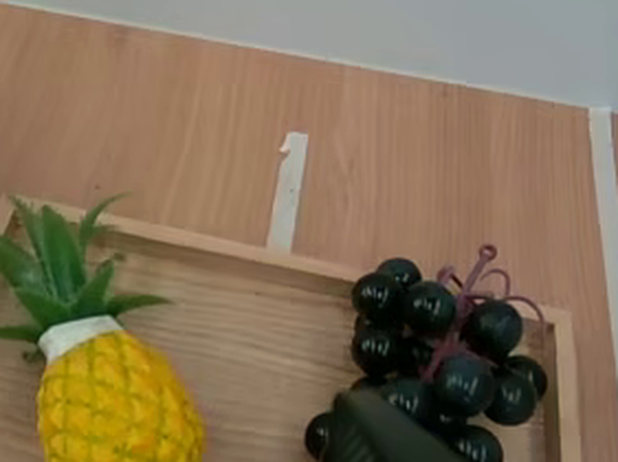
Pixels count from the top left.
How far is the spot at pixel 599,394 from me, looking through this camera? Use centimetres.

39.8 cm

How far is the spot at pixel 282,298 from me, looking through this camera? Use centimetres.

38.7 cm

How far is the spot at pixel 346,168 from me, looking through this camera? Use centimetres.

44.7 cm

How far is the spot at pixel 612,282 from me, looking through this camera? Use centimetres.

43.3 cm

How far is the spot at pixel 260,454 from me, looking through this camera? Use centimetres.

34.6 cm

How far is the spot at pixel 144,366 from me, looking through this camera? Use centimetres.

29.9 cm

